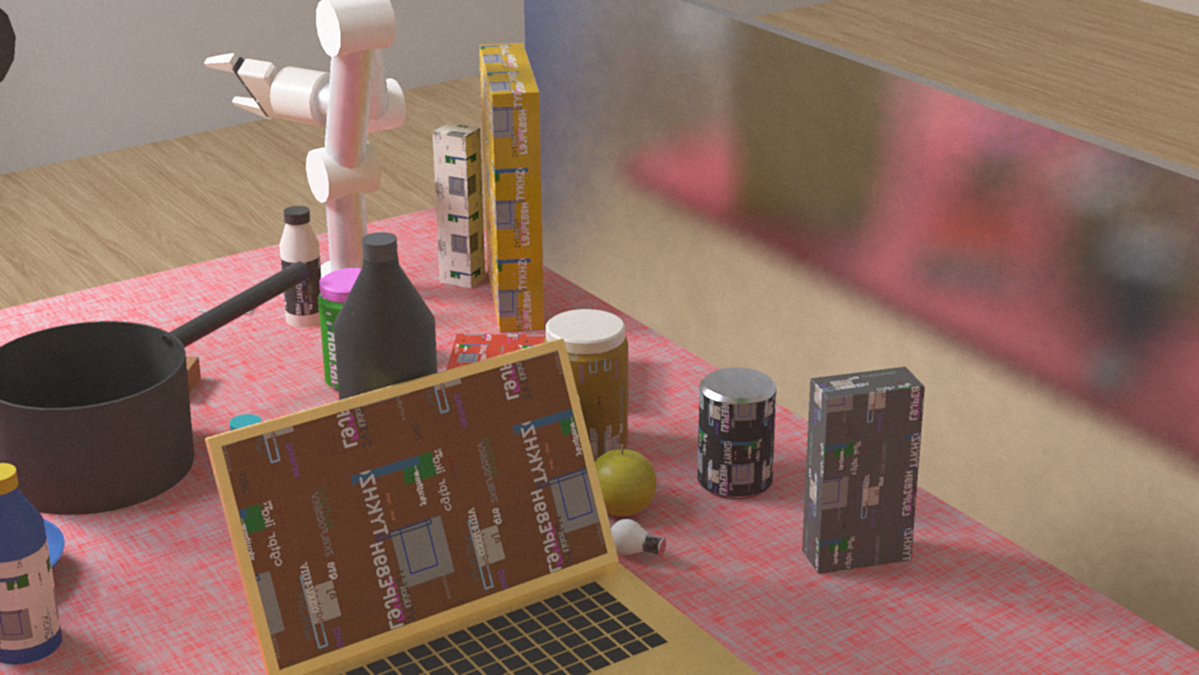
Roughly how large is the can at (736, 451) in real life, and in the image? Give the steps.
Actual span ≈ 12.7 cm
Edge pixels: (735, 499), (738, 368)
Apparent span = √((738 - 735)² + (499 - 368)²) = 131 px
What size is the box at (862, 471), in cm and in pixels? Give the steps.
Actual span ≈ 18.4 cm
Edge pixels: (858, 567), (868, 372)
Apparent span = √((868 - 858)² + (567 - 372)²) = 195 px
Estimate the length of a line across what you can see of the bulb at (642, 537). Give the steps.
Actual span ≈ 4.4 cm
Edge pixels: (612, 536), (661, 538)
Apparent span = √((661 - 612)² + (538 - 536)²) = 49 px
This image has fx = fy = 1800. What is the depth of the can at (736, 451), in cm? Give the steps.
Depth = focal length × actual span / apparent span = 1800 × 12.7 / 131 = 174.5 cm
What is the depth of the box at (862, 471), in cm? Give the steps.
Depth = focal length × actual span / apparent span = 1800 × 18.4 / 195 = 169.8 cm
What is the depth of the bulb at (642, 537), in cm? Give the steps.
Depth = focal length × actual span / apparent span = 1800 × 4.4 / 49 = 161.6 cm
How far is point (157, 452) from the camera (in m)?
1.74
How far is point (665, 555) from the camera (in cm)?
165.0
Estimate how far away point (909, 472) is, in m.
1.60
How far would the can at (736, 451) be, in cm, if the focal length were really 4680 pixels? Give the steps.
Depth = focal length × actual span / apparent span = 4680 × 12.7 / 131 = 453.7 cm
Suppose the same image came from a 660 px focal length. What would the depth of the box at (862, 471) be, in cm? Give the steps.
Depth = focal length × actual span / apparent span = 660 × 18.4 / 195 = 62.3 cm
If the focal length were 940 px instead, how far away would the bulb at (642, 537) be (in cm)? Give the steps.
Depth = focal length × actual span / apparent span = 940 × 4.4 / 49 = 84.4 cm
